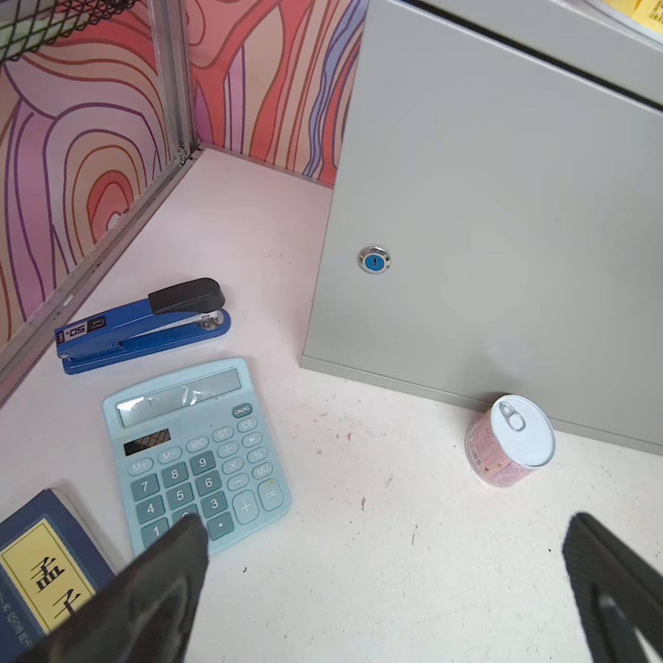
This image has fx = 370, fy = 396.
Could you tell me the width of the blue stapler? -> 0.053 m
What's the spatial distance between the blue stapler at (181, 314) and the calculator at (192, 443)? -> 0.123 m
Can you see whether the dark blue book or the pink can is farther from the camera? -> the pink can
